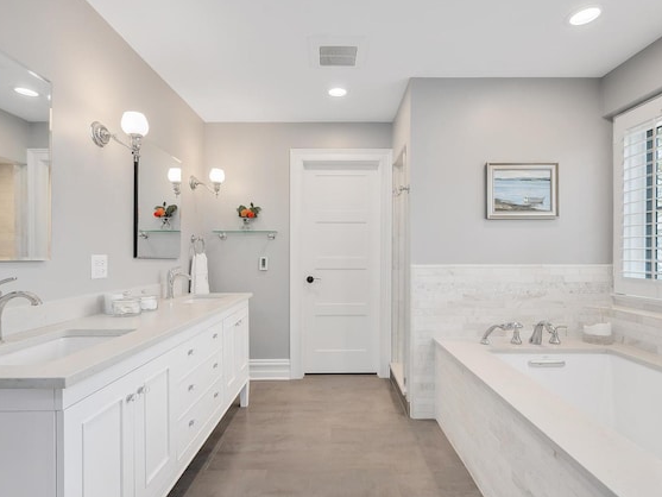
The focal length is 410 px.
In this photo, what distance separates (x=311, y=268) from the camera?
4.03m

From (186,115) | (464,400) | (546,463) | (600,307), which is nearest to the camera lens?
(546,463)

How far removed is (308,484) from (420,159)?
216 cm

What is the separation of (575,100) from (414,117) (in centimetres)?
115

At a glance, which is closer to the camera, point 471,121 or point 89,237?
point 89,237

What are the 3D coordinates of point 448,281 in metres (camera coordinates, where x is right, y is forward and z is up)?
(0.84, 2.94, -0.23)

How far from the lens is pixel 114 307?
6.98 ft

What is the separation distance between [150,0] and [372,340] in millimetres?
3128

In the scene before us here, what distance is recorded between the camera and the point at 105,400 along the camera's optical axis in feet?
4.14

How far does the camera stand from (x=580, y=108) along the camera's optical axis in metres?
2.97

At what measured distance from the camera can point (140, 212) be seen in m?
2.64

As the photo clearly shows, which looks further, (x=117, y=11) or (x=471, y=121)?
(x=471, y=121)

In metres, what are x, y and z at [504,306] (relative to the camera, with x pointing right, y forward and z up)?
(1.24, 2.94, -0.41)

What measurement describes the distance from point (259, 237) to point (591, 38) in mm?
2837

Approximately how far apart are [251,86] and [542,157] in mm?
2162

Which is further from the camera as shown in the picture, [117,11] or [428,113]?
[428,113]

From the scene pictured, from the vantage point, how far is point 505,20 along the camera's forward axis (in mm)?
2264

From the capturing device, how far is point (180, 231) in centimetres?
329

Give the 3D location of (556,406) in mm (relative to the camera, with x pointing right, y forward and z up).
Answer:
(904, 1641, -632)

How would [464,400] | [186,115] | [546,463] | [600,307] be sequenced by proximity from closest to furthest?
[546,463] → [464,400] → [600,307] → [186,115]

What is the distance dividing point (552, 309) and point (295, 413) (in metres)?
2.00

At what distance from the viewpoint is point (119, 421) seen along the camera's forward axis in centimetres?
135

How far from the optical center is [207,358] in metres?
2.29
